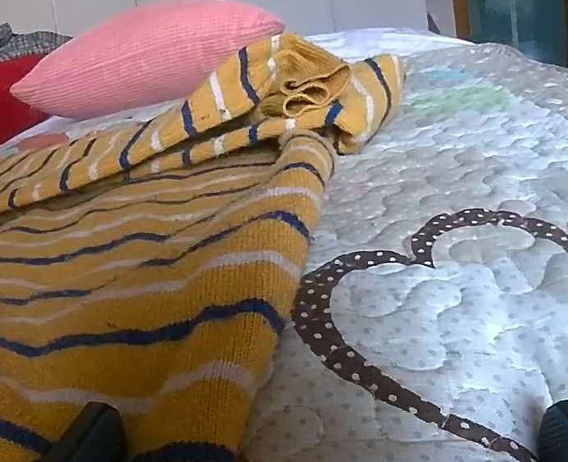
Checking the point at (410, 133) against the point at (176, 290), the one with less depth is the point at (176, 290).
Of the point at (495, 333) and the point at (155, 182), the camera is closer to the point at (495, 333).
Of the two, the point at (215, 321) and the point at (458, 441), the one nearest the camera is the point at (458, 441).
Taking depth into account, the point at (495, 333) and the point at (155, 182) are 205 mm apart.
